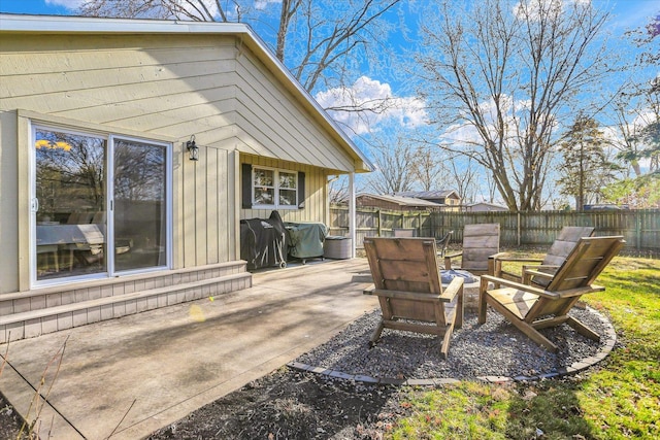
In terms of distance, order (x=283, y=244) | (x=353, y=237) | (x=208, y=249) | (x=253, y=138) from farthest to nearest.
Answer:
(x=353, y=237), (x=283, y=244), (x=253, y=138), (x=208, y=249)

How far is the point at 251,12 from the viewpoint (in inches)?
527

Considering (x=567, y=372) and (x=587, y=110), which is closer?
(x=567, y=372)

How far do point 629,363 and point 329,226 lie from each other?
8279 mm

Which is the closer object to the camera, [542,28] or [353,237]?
[353,237]

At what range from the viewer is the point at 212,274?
17.5 feet

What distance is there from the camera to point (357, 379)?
2.51 m

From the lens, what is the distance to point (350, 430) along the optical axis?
192 cm

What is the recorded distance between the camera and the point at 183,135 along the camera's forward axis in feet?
16.5

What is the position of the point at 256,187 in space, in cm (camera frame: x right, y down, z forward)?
(-183, -82, 832)

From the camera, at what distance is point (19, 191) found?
11.3 feet

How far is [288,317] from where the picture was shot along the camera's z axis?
4102 mm

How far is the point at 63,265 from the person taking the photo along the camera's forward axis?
3.87 metres

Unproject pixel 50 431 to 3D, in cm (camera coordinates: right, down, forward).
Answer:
(-156, 118, 187)

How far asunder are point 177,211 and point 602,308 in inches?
235

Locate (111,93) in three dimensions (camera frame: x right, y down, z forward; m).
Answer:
(-2.75, -1.60, 4.22)

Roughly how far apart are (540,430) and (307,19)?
15863 mm

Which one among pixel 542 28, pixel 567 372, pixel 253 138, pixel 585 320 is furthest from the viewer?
pixel 542 28

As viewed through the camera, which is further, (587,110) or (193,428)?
(587,110)

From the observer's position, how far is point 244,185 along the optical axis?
7.92 m

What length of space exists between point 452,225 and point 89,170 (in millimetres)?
14714

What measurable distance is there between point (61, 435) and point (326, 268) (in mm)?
6136

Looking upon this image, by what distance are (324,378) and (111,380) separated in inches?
62.8
